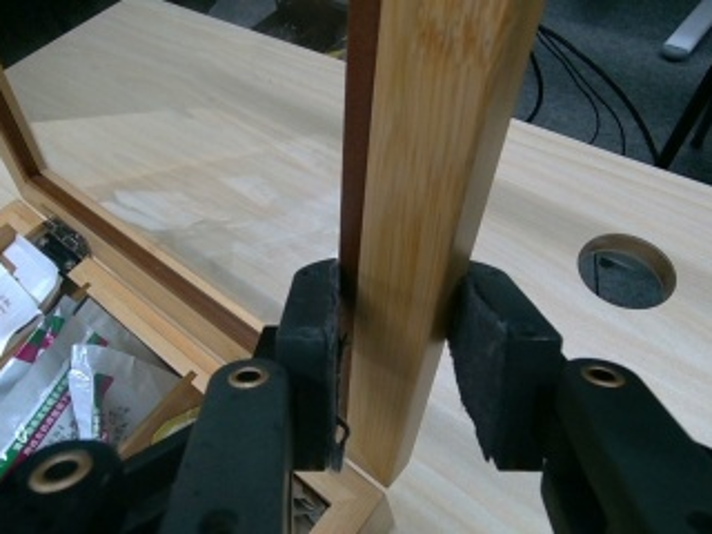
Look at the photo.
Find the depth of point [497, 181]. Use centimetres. 31.4 cm
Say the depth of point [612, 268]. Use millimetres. 277 mm
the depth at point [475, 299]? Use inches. 3.4 in
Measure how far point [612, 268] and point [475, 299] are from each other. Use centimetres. 23.0 cm
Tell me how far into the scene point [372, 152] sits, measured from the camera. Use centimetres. 7.5 cm
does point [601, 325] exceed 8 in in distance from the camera yes
